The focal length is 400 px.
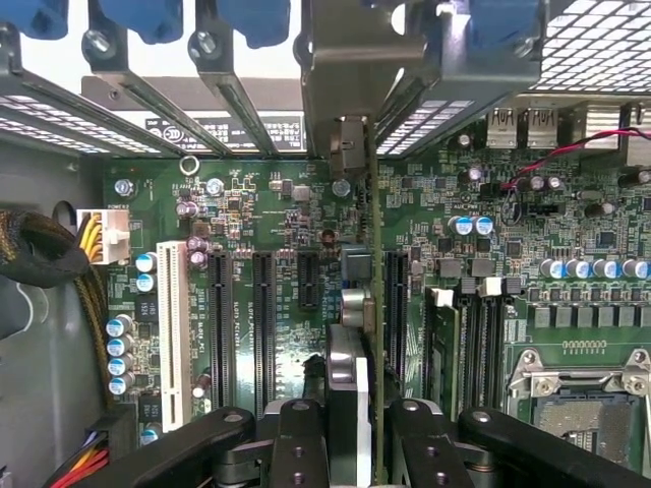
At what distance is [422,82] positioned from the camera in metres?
0.084

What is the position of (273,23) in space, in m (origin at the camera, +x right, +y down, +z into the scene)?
(-0.009, -0.039, 0.069)

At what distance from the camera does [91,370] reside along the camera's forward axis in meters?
0.183

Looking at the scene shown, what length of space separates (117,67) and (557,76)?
0.133m

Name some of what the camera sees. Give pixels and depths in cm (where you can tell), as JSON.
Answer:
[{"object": "motherboard", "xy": [489, 203], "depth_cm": 18.9}, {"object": "gpu", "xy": [374, 305]}]

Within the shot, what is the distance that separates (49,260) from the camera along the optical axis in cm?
13.6

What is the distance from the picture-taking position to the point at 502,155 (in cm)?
18.5

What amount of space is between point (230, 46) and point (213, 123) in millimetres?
114

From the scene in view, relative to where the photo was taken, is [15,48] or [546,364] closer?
[15,48]

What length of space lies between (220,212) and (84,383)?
98 millimetres

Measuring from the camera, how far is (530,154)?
0.186 metres

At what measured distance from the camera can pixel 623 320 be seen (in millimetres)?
189

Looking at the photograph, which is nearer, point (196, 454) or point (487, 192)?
point (196, 454)

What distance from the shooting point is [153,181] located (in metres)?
0.183

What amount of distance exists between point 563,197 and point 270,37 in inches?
6.75

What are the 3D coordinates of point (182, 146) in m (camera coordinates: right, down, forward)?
(-0.060, -0.043, 0.168)

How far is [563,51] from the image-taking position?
0.368ft
